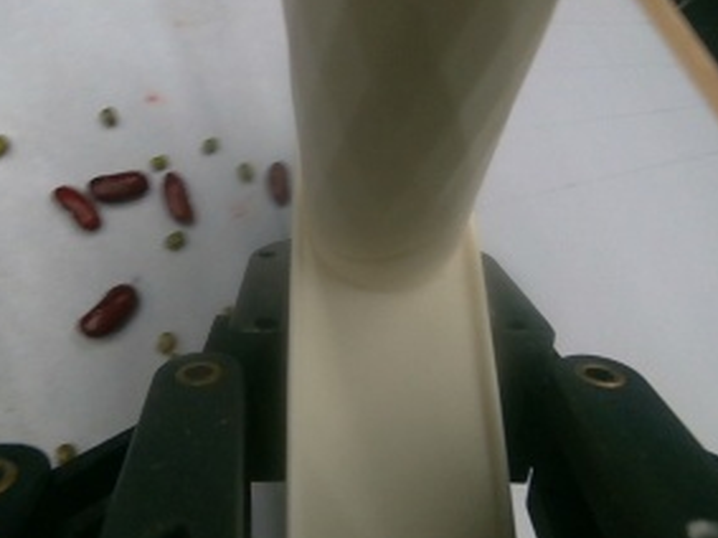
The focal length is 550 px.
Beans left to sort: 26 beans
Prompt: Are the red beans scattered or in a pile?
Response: Scattered

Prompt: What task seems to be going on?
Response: Possibly picking up or sorting beans

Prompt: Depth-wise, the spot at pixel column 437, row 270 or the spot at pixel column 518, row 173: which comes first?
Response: spot at pixel column 437, row 270

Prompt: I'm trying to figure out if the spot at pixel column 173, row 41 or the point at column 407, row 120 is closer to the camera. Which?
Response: point at column 407, row 120

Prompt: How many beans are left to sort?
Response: There are 26 beans left to sort.

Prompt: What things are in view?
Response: Dark red beans, small green beans, a cream-coloured tube-like part and dark gripper parts are in view, over a whitish surface.

